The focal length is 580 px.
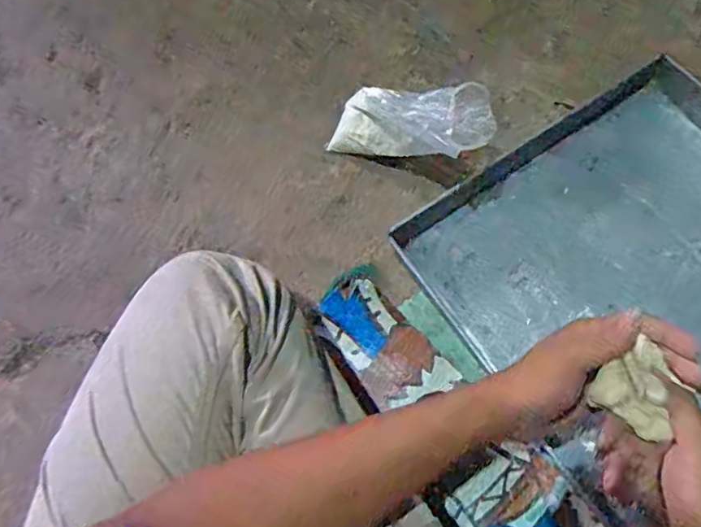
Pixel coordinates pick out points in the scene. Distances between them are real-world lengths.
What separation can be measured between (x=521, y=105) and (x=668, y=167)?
7.90 inches

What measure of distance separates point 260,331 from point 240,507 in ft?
0.425

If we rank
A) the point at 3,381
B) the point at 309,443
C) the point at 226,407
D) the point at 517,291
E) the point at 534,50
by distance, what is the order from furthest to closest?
the point at 534,50, the point at 3,381, the point at 517,291, the point at 226,407, the point at 309,443

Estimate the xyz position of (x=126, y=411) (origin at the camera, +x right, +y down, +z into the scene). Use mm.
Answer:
(-162, 108, 468)

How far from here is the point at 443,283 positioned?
2.033 feet

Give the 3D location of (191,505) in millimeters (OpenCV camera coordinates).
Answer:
(-96, 149, 390)

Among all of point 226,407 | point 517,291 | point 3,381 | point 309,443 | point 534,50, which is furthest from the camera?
point 534,50

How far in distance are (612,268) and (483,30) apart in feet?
1.217

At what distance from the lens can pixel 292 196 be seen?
2.271 ft

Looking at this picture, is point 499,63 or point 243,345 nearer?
point 243,345

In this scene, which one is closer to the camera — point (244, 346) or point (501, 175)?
point (244, 346)

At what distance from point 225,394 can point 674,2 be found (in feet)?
2.478

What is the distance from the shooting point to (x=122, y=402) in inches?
18.57

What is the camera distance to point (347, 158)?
71.3cm

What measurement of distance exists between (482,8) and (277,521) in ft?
2.184

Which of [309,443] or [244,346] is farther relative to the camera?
[244,346]

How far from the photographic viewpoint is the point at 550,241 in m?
0.635

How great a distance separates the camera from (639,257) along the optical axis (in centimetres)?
60.8

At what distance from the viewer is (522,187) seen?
2.171 ft

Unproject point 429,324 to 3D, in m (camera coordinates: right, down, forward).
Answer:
(0.084, 0.063, 0.611)

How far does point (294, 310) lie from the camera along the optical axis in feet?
1.684

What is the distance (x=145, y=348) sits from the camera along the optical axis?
0.481 metres
